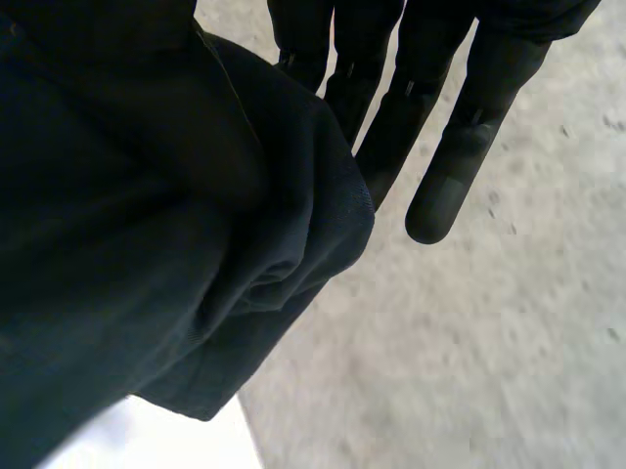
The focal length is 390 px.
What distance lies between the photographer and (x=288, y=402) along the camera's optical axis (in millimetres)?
489

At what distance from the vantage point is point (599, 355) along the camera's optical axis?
0.432m

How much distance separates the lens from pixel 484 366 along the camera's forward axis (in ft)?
1.485

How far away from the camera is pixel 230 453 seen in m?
0.421

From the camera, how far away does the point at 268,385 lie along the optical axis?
1.633 feet

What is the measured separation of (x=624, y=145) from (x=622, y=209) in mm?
80

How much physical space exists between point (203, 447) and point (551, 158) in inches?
20.33

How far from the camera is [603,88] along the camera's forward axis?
47.6 cm

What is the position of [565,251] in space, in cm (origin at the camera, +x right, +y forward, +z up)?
(30.5, 45.5, -2.4)

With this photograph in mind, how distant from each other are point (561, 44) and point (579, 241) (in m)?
0.259

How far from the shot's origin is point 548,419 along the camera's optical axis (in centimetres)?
43.2

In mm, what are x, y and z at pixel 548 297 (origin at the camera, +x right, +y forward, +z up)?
(282, 451, -78)

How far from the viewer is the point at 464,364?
1.499 ft

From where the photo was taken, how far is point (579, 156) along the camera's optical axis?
469 mm

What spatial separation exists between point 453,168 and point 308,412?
0.441 metres

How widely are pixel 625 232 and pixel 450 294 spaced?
213mm

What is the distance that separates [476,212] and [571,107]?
17.8 cm

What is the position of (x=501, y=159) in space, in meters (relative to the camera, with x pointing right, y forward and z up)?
(0.243, 0.486, 0.091)
